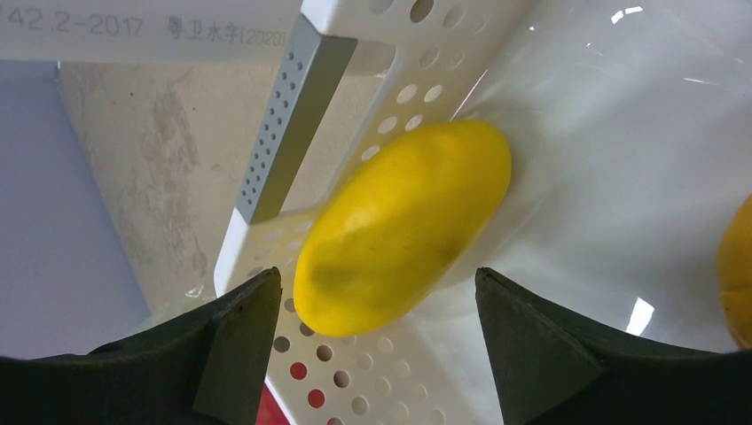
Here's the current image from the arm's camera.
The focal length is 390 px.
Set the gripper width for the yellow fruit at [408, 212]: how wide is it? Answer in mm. 48 mm
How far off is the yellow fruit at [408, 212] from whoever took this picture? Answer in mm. 129 mm
